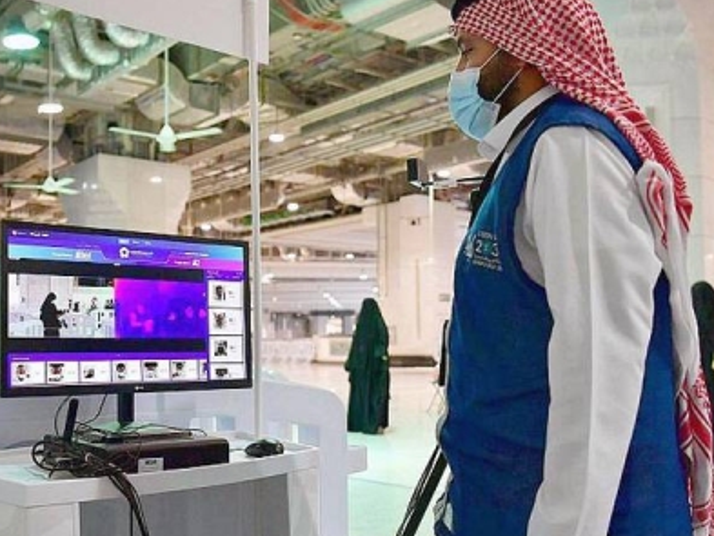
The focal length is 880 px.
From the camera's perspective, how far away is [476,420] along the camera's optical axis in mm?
1271

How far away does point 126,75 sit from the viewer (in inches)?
369

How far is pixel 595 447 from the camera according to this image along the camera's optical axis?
1101 millimetres

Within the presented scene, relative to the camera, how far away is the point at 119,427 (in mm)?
1681

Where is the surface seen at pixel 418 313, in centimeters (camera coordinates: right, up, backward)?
(117, -87, -1677)

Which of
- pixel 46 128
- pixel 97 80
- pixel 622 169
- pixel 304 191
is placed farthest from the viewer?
pixel 304 191

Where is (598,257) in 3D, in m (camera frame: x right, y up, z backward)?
(0.32, 0.01, -1.17)

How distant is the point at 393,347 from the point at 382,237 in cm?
217

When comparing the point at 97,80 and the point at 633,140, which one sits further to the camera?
the point at 97,80

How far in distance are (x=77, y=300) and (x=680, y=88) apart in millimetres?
5016

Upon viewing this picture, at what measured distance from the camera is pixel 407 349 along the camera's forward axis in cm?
1677

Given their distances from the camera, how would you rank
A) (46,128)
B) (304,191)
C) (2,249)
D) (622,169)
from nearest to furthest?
(622,169)
(2,249)
(46,128)
(304,191)

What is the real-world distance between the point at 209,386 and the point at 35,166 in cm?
1292

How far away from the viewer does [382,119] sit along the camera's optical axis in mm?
11445

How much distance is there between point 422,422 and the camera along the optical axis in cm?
891

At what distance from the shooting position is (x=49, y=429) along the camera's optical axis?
2.06 meters

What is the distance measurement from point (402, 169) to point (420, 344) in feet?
10.8

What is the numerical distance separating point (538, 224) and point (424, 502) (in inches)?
28.4

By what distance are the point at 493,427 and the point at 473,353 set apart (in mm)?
113

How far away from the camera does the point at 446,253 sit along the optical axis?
1686 cm

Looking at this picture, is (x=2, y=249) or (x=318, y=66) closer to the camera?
(x=2, y=249)

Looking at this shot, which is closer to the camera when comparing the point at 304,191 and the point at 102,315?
the point at 102,315

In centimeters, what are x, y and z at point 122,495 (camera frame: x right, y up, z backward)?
(-39, -38, -145)
